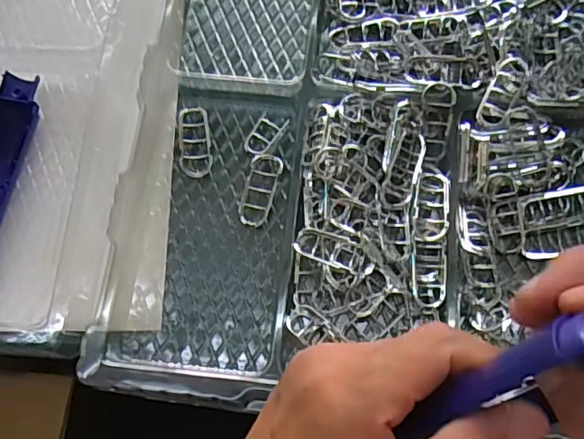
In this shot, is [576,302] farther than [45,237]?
No

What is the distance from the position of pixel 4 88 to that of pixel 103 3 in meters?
0.100

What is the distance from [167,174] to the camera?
391 mm

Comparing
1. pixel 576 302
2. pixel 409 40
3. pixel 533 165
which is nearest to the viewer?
pixel 576 302

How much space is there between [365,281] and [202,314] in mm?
108

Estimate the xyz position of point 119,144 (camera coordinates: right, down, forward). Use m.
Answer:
(-0.126, -0.055, 0.403)

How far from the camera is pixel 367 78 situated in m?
0.400

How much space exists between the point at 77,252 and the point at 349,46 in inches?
9.61

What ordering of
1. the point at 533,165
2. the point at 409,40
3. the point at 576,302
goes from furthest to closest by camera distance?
1. the point at 409,40
2. the point at 533,165
3. the point at 576,302

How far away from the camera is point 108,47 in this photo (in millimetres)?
400

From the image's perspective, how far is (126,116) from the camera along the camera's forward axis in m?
0.407

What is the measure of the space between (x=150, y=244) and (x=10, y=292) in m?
0.100

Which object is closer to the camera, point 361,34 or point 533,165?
point 533,165

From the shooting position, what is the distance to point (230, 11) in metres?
0.433

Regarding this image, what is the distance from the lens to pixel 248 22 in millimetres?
430

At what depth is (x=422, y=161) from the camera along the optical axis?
0.368 m

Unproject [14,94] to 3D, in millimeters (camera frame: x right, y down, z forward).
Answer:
(-199, -90, 396)

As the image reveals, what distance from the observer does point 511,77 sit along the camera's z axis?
1.239ft

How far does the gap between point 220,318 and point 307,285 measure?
6.1 centimetres

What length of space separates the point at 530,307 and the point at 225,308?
0.705ft

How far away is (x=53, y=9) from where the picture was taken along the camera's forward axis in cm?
42.9

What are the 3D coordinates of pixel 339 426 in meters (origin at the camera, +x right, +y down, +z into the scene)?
(0.017, 0.072, 0.192)

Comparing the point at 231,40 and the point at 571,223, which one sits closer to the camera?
the point at 571,223
